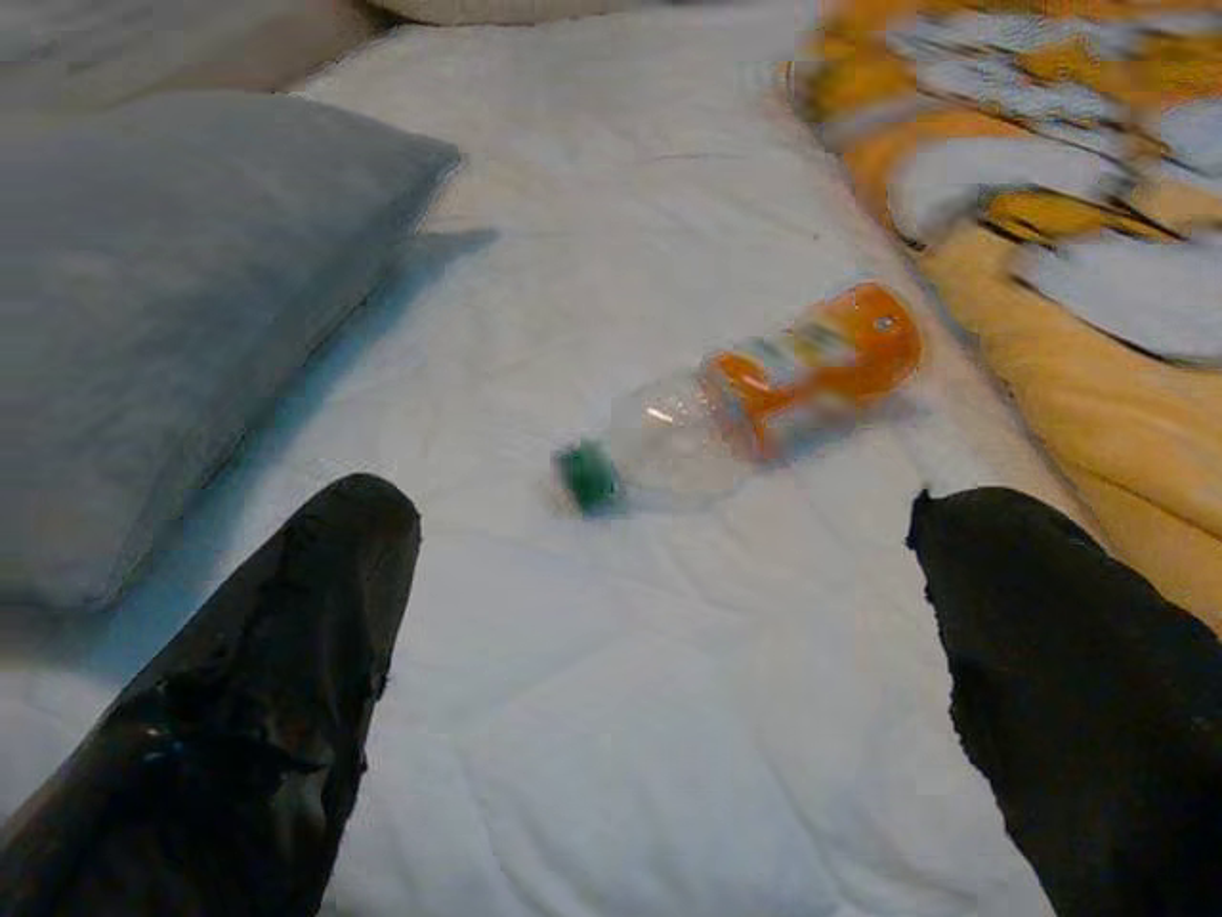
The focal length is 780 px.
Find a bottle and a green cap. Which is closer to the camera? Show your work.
Bottle: pixel (690, 434), depth ≈ 39.6 cm
Green cap: pixel (587, 472), depth ≈ 35.3 cm
Comparison: 35.3 < 39.6
Closer to the camera: green cap
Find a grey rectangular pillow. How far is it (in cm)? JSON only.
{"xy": [193, 237], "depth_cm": 39.2}
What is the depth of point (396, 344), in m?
0.50
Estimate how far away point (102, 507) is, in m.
0.31
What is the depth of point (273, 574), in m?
0.07
